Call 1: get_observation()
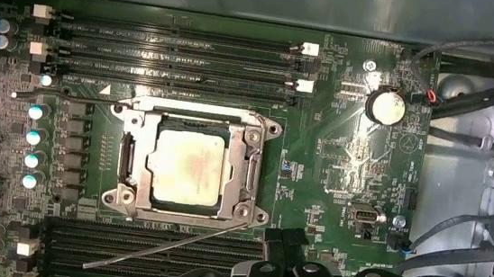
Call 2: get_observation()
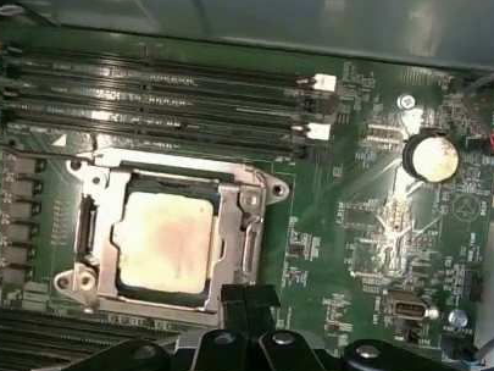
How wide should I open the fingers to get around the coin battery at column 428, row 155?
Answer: around 0.9 inches
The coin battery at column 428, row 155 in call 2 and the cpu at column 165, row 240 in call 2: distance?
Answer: around 4.9 inches
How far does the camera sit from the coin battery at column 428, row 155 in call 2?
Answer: around 8.4 inches
